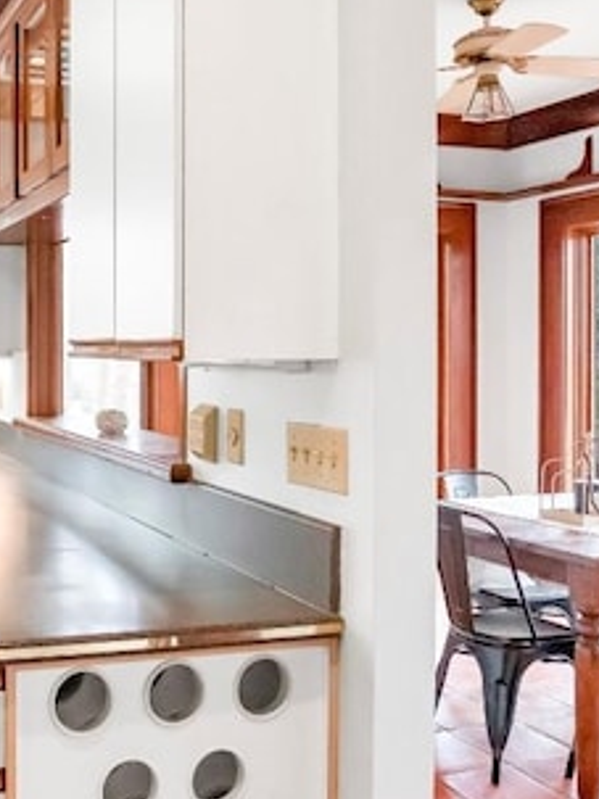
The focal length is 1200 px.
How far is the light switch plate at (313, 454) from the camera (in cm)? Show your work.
Edges: (318, 423), (318, 491)
Actual span ≈ 12.3 cm
Span in the image = 491 − 423 = 68 px
Depth = focal length × actual span ÷ span in the image = 1200 × 12.3 ÷ 68 = 217.1 cm
